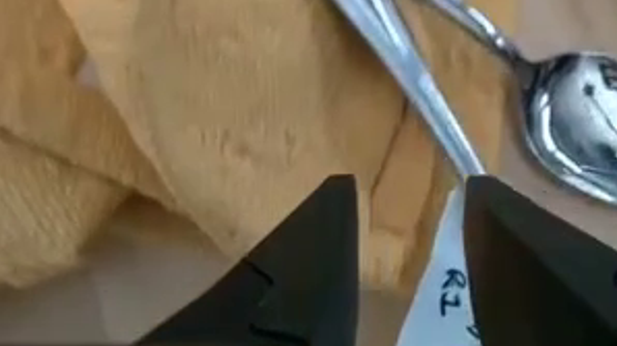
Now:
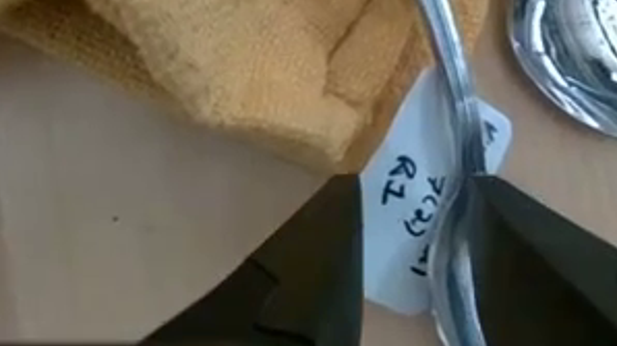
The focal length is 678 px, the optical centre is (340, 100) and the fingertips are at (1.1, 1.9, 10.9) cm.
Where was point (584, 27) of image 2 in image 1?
[587, 118]
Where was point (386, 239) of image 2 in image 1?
[454, 344]
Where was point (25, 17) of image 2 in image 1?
[120, 220]
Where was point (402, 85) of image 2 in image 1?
[438, 206]
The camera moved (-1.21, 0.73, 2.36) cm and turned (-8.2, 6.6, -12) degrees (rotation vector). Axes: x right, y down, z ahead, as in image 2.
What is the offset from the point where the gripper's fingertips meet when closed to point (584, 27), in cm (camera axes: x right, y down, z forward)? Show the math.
In image 1: (587, 118)
Lens distortion: small
With the camera's turn undone = (587, 118) rotated by (8.2, -6.6, 12) degrees = (504, 64)
Disparity in x = 504 - 584 = -80 px
Pixels from centre = 504 - 340 = 164 px
Depth = (focal length · move right - pixels from centre · move ahead) / disparity = (678 · (-1.21) - 164 · 2.36) / (-80) = (-820.38 - 387.04) / (-80) = -1207.42 / (-80) = 15.1 cm
Right of the camera = (x - centre x) · depth / focal length = (584 - 340) · 15.1 / 678 = 5.4 cm
Down from the camera = (y - centre y) · depth / focal length = (27 - 100) · 15.1 / 678 = -1.6 cm
From the fingertips = (right, down, depth) - fingertips = (5.4, -1.6, 15.1) - (1.1, 1.9, 10.9) = (4.3, -3.5, 4.2) cm
Would the fingertips close on that exact spot? no
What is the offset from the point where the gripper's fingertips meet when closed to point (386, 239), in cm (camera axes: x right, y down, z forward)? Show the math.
In image 1: (454, 344)
Lens distortion: small
With the camera's turn undone = (454, 344) rotated by (8.2, -6.6, 12) degrees = (332, 247)
Disparity in x = 332 - 386 = -54 px
Pixels from centre = 332 - 340 = -8 px
Depth = (focal length · move right - pixels from centre · move ahead) / disparity = (678 · (-1.21) - (-8) · 2.36) / (-54) = (-820.38 - (-18.88)) / (-54) = -801.5 / (-54) = 14.8 cm
Right of the camera = (x - centre x) · depth / focal length = (386 - 340) · 14.8 / 678 = 1.0 cm
Down from the camera = (y - centre y) · depth / focal length = (239 - 100) · 14.8 / 678 = 3.0 cm
From the fingertips = (right, down, depth) - fingertips = (1.0, 3.0, 14.8) - (1.1, 1.9, 10.9) = (-0.1, 1.1, 3.9) cm
Would the fingertips close on that exact spot? no
